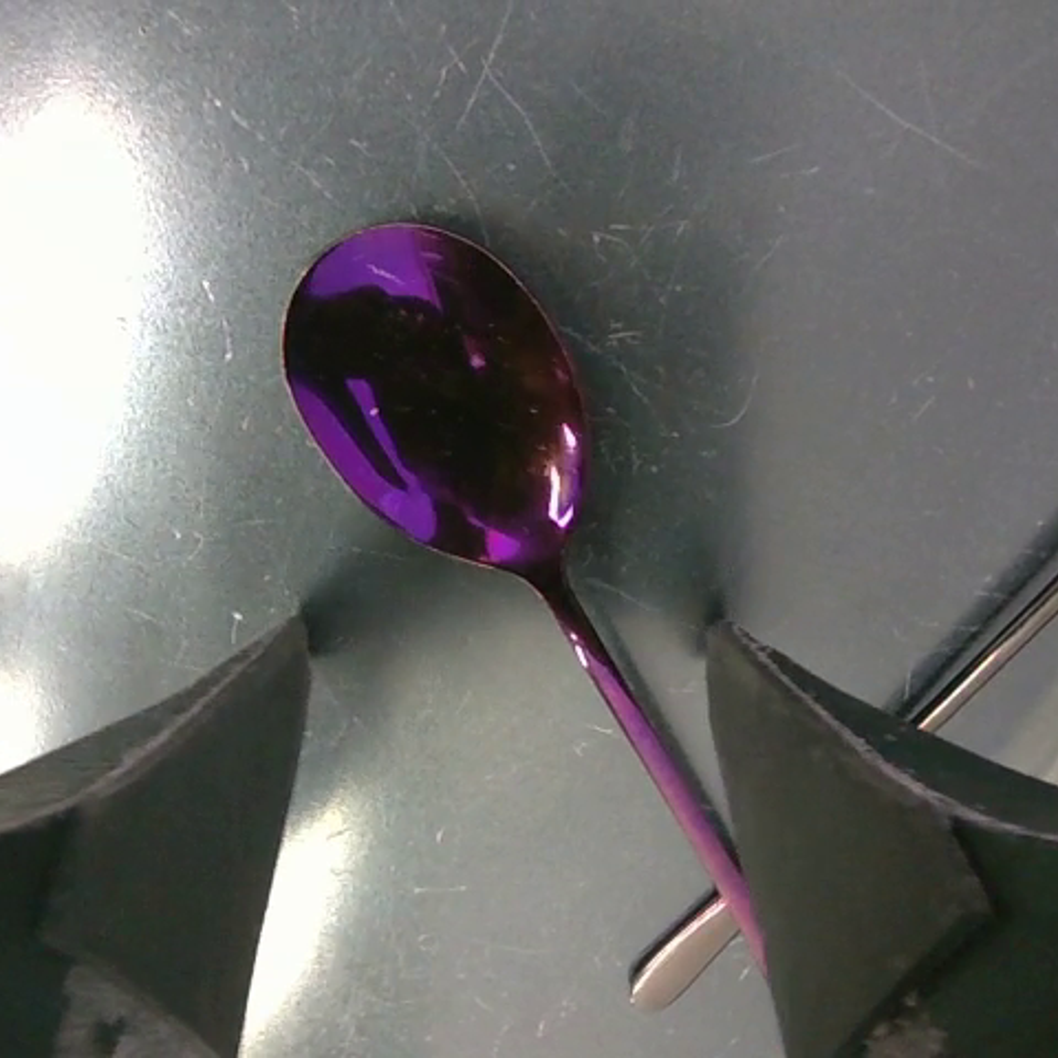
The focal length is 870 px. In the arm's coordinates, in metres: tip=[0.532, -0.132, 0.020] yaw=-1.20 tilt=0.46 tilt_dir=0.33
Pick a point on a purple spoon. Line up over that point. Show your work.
Purple spoon: pixel (428, 373)
Going straight down, the gripper lands at: (504, 633)
Error right in the picture: about -0.011 m
Error up in the picture: about 0.049 m
Picture right, in the arm's axes = (cos(yaw), sin(yaw)) = (cos(-1.20), sin(-1.20)) = (0.362, -0.932)
Picture up, in the arm's axes = (-sin(yaw), cos(yaw)) = (0.932, 0.362)
Move = error right * picture right + error up * picture up = -0.011 * (0.362, -0.932) + 0.049 * (0.932, 0.362) = (0.042, 0.028) m
New position = tip + move = (0.532, -0.132) + (0.042, 0.028) = (0.574, -0.104) m
Length of the move = sqrt(0.042^2 + 0.028^2) = 0.050 m
Lined up before moving (within 0.02 m)? 0.050 >= 0.02, so no
